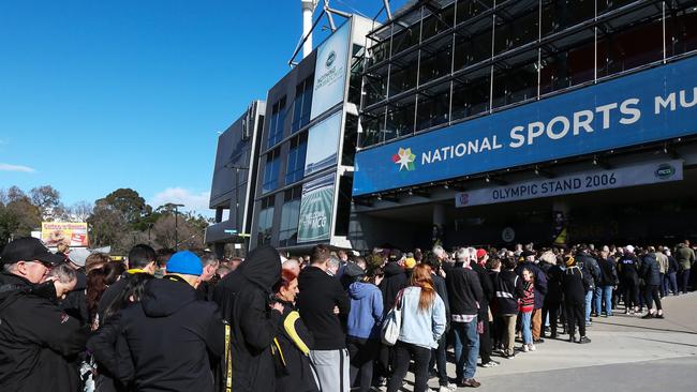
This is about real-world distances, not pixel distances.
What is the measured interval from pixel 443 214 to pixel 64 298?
20.8 meters

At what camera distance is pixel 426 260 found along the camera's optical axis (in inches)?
292

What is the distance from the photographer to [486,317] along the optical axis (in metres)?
7.82

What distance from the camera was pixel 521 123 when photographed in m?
19.2

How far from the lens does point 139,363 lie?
299cm

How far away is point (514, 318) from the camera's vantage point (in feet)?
28.2

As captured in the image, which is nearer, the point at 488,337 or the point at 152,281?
the point at 152,281

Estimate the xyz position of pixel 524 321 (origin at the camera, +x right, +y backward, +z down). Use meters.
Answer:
(3.16, -9.08, 2.26)

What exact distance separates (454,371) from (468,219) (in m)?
18.9

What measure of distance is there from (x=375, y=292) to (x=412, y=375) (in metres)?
2.35

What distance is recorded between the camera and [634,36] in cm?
1780

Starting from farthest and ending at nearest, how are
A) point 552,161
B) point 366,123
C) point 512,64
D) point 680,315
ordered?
point 366,123, point 512,64, point 552,161, point 680,315

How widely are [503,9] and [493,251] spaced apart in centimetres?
1459

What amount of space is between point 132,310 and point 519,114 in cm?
1844

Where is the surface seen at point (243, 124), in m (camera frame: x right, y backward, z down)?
(-9.51, -46.03, -6.49)

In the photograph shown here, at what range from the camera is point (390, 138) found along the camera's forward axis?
26.8m

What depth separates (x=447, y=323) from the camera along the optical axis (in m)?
7.28

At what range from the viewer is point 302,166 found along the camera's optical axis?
107 feet

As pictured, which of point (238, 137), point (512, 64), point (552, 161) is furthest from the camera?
point (238, 137)

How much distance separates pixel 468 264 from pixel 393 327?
2209 mm

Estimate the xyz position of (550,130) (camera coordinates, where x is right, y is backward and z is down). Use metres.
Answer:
(7.20, -18.02, -2.35)

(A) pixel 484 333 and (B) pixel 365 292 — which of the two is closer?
(B) pixel 365 292

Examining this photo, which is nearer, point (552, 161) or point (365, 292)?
point (365, 292)
